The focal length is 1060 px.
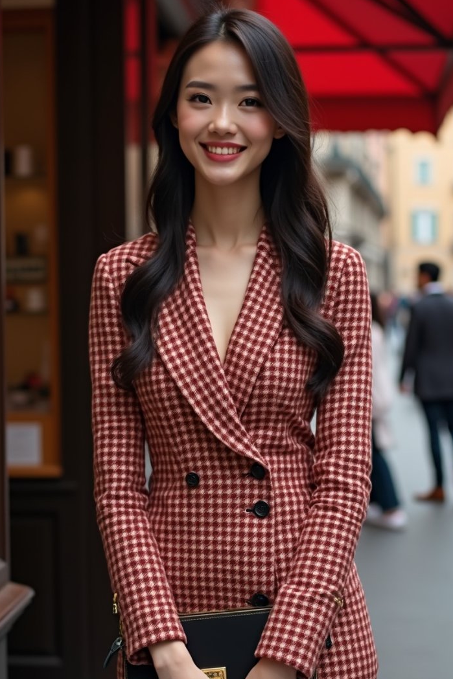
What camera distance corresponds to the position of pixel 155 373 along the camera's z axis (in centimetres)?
188

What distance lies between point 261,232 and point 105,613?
2.92 m

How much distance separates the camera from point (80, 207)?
4476 mm

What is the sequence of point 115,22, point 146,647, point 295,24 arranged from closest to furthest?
point 146,647 → point 115,22 → point 295,24

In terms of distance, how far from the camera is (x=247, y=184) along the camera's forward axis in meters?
2.02

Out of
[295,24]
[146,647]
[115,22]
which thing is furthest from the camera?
[295,24]

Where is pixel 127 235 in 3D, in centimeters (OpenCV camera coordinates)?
(-42, -44, 446)

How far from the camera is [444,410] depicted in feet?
29.9

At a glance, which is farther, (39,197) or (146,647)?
(39,197)

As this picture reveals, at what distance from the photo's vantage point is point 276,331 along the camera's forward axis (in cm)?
190

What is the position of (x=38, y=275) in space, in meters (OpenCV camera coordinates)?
(-0.83, -0.28, 4.72)

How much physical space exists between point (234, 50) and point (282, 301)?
46 centimetres

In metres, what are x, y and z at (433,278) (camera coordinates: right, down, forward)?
(1.84, -0.55, 9.37)

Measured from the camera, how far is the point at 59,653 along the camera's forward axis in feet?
15.2

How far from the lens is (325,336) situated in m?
1.88

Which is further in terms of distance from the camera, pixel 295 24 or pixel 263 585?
pixel 295 24

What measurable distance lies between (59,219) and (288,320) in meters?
2.80

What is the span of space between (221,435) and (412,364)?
759 cm

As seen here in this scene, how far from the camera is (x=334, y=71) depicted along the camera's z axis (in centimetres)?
885

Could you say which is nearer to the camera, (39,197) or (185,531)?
(185,531)

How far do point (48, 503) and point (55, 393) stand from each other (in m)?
0.48

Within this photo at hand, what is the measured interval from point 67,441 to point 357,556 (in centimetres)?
321

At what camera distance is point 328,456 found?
6.14 ft
